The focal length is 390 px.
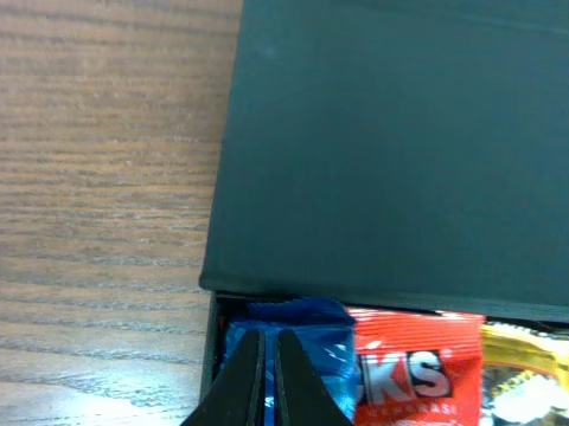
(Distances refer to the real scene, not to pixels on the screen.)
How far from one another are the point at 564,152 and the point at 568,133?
0.015 m

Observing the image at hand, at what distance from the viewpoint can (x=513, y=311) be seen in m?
0.131

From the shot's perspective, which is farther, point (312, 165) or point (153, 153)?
point (153, 153)

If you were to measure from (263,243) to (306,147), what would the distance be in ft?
0.159

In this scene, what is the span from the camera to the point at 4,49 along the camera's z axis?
197mm

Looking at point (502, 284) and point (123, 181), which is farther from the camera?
point (123, 181)

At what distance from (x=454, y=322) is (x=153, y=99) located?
0.184 m

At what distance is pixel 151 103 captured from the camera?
0.205 meters

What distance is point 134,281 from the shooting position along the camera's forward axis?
0.193 meters

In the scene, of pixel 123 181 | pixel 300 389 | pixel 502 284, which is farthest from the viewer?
pixel 123 181

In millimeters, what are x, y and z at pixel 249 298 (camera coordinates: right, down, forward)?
(-11, 27, 123)

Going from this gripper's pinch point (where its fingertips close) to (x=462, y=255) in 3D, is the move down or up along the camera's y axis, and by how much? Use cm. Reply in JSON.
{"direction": "up", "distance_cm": 1.9}

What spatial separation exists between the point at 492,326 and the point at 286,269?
125 millimetres

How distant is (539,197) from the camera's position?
0.160 metres

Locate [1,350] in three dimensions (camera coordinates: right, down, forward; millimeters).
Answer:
(-139, 68, 180)

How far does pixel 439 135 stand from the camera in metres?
0.172

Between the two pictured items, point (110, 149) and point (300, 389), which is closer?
point (300, 389)

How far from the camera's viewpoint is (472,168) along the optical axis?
6.44 inches

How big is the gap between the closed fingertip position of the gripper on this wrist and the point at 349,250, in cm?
5.1

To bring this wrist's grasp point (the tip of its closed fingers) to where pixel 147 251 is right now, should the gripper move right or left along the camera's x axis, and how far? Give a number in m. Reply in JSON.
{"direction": "left", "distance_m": 0.065}

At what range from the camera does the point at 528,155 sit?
0.174 metres

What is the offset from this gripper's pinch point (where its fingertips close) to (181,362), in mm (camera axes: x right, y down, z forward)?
(-47, 42, 96)

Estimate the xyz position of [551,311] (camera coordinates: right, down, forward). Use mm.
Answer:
(90, 33, 133)

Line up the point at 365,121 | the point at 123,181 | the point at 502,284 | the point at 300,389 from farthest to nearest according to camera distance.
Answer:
the point at 123,181 > the point at 365,121 > the point at 502,284 > the point at 300,389

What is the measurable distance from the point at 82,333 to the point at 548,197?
22.0 cm

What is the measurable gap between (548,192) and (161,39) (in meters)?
0.203

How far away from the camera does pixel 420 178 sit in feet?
0.511
